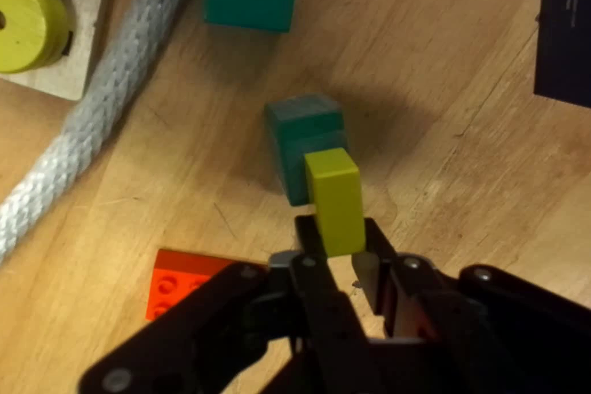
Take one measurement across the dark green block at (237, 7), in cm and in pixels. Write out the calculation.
Physical size ~ 3.3 cm
Edge pixels: (205, 7), (293, 7)
Apparent size = 293 - 205 = 88 px
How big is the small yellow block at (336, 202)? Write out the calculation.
Physical size ~ 3.9 cm
Edge pixels: (329, 149), (344, 254)
Apparent size = sqrt((344 - 329)**2 + (254 - 149)**2) = 106 px
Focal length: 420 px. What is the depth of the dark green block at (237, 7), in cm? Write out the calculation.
Distance = focal length * physical size / apparent size = 420 * 3.3 / 88 = 15.8 cm
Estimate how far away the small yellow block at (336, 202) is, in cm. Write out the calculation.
Distance = focal length * physical size / apparent size = 420 * 3.9 / 106 = 15.5 cm
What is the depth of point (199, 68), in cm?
18.9
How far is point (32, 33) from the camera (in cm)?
14.9
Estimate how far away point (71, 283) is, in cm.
22.7
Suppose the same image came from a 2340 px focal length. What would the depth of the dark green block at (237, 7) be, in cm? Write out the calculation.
Distance = focal length * physical size / apparent size = 2340 * 3.3 / 88 = 87.8 cm
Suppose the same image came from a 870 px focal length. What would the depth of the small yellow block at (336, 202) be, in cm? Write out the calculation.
Distance = focal length * physical size / apparent size = 870 * 3.9 / 106 = 32.0 cm
